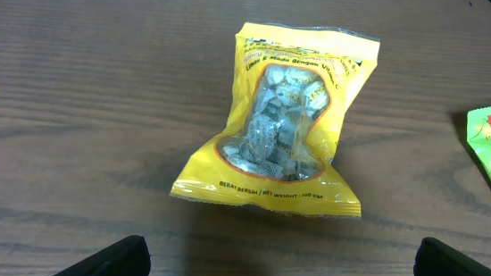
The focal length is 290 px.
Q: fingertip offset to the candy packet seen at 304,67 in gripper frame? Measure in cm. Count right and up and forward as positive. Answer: 1.6, 3.8, 11.8
